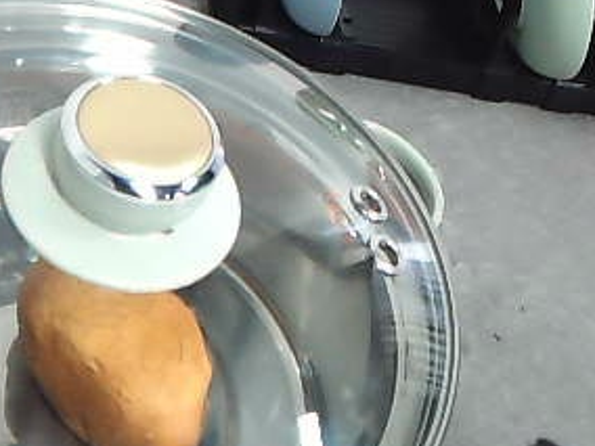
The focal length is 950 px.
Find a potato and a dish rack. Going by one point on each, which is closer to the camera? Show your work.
Potato: at (122, 363), depth ≈ 32.7 cm
Dish rack: at (420, 24), depth ≈ 67.6 cm
Depths: 32.7 < 67.6
Closer to the camera: potato
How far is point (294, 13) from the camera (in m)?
0.575
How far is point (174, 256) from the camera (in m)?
0.271
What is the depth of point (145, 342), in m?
0.331
